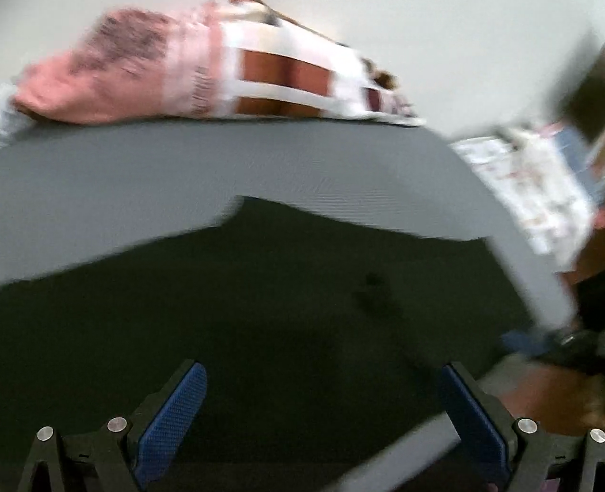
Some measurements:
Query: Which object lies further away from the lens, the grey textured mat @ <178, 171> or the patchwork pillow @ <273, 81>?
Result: I think the patchwork pillow.
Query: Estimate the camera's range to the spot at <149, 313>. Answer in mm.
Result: That's 175 mm.
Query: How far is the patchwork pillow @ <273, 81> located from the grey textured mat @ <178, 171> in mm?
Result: Straight line: 198 mm.
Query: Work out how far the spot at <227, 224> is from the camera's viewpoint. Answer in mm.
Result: Its depth is about 241 mm.
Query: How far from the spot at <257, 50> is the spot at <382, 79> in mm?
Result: They're about 388 mm apart.
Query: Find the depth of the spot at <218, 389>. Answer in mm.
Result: Depth: 160 mm.
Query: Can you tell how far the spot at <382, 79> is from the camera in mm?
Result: Maybe 610 mm.
